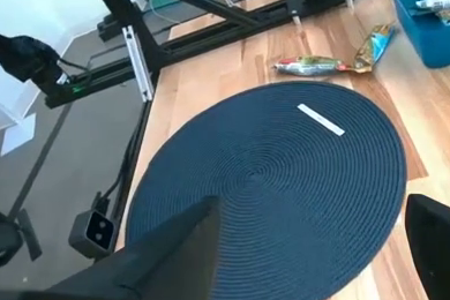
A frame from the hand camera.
- Is 0.84 m more than the distance from the fingertips to the white label?
= Yes
